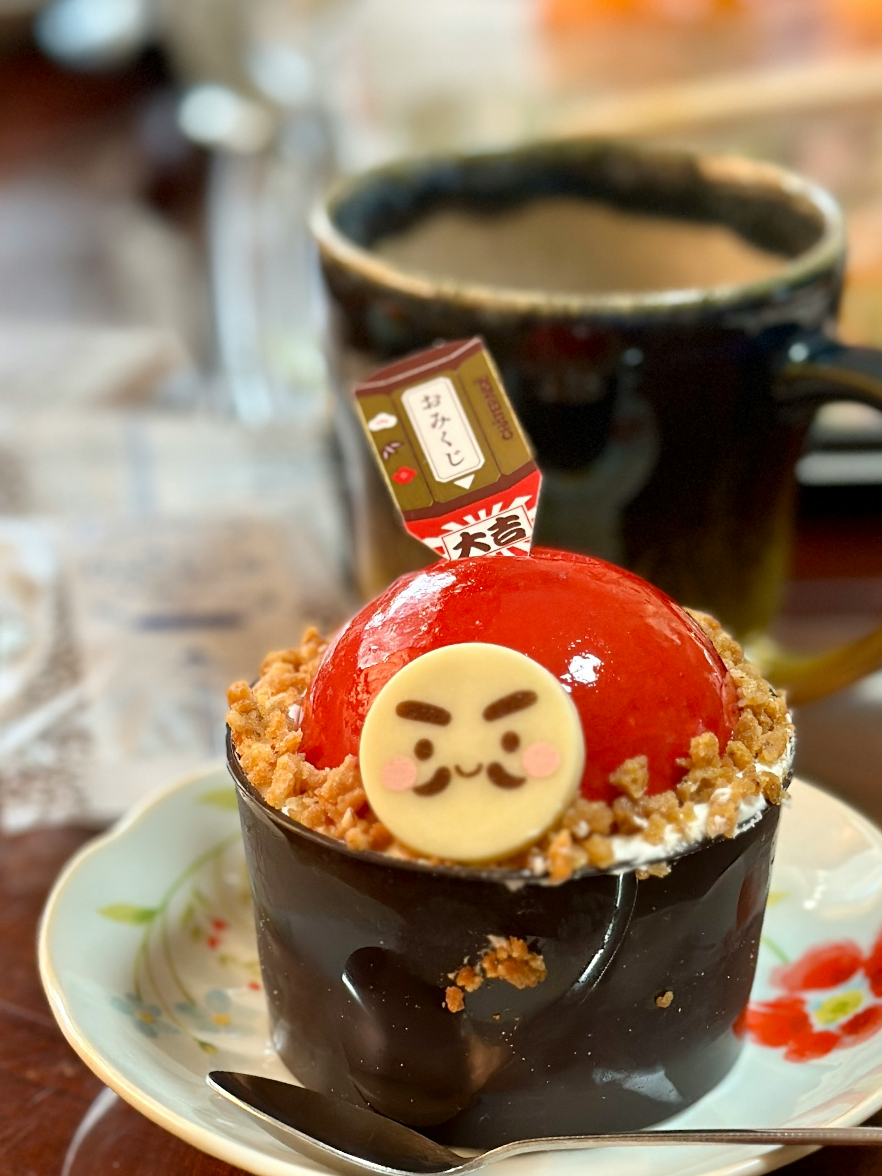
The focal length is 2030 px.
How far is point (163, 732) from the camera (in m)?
0.403
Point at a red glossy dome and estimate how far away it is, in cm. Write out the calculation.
Position in the image: (562, 633)
Edge pixels: (336, 640), (728, 675)
Span in pixels = √((728 - 336)² + (675 - 640)²) = 394 px
Real span ≈ 5.3 cm
Distance = focal length × real span / span in pixels = 2030 × 5.3 / 394 = 27.3 cm
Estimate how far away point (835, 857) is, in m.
0.321
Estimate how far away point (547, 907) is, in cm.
25.5
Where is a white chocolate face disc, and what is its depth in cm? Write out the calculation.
Position in the image: (472, 752)
Edge pixels: (371, 806), (570, 700)
Span in pixels = √((570 - 371)² + (806 - 700)²) = 225 px
Real span ≈ 2.9 cm
Distance = focal length × real span / span in pixels = 2030 × 2.9 / 225 = 26.2 cm
